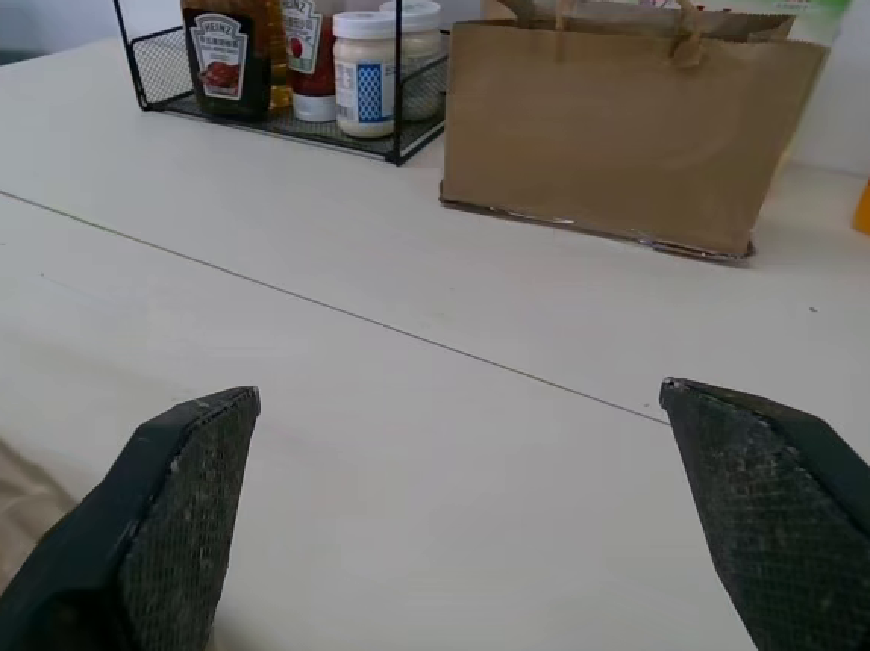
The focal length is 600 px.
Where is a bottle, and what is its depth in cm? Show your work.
Pixel: (223, 17)
Endpoints: (188, 54), (269, 51)
Size in pixels = √((269 - 188)² + (54 - 51)²) = 81 px
Physical size ≈ 7.5 cm
Distance from the camera = focal length × physical size / size in pixels = 600 × 7.5 / 81 = 55.6 cm
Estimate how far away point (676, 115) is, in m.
0.367
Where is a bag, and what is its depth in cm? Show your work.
Pixel: (628, 121)
Endpoints: (450, 73), (789, 141)
Size in pixels = √((789 - 450)² + (141 - 73)²) = 346 px
Physical size ≈ 21.5 cm
Distance from the camera = focal length × physical size / size in pixels = 600 × 21.5 / 346 = 37.3 cm
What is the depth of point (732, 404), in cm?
8.3
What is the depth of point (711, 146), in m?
0.367
